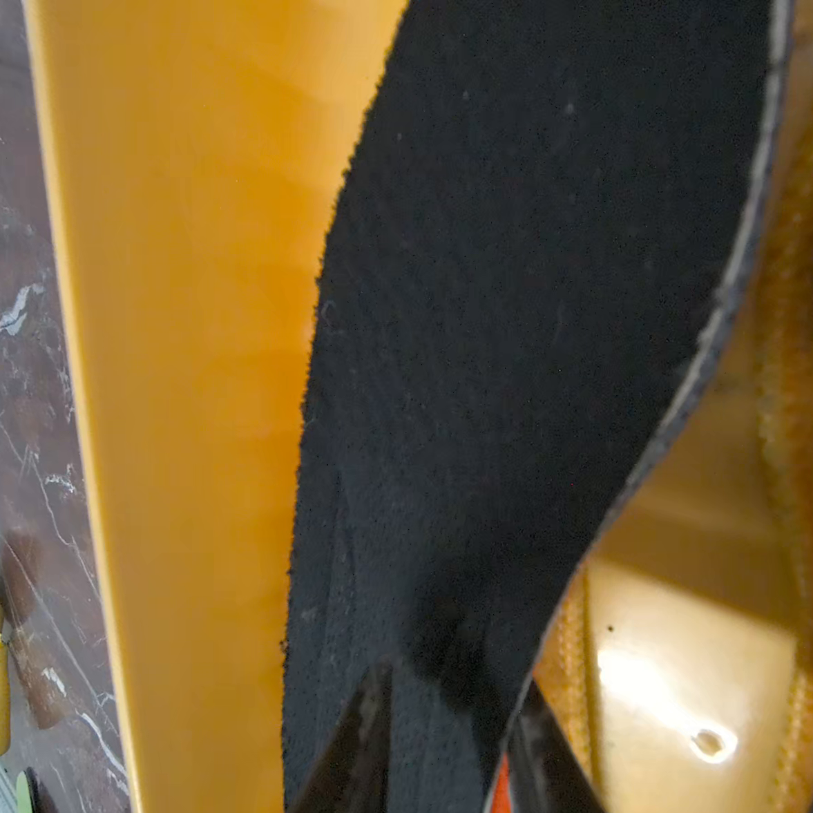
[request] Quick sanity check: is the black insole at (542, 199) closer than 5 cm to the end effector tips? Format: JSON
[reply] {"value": false}
